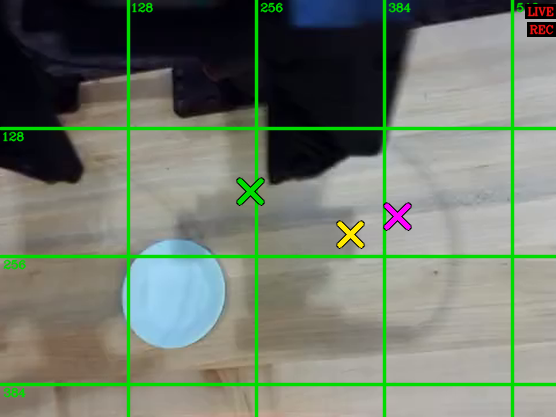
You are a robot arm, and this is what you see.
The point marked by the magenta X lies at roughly forty-five centimetres from the camera.
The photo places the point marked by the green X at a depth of forty-eight centimetres.
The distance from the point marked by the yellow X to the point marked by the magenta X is five centimetres.
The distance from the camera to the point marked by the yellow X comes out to forty-six centimetres.
